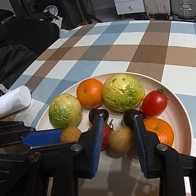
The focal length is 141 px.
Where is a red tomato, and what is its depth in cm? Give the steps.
Location: (154, 103)
Opposite edges: (142, 112), (166, 96)
Size in the image = √((166 − 142)² + (112 − 96)²) = 29 px
Real size ≈ 3.8 cm
Depth = focal length × real size / size in the image = 141 × 3.8 / 29 = 18.5 cm
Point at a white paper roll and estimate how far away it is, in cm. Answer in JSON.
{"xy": [9, 102], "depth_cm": 24.7}
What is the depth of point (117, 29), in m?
0.449
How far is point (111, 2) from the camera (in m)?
2.364
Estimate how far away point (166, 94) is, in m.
0.191
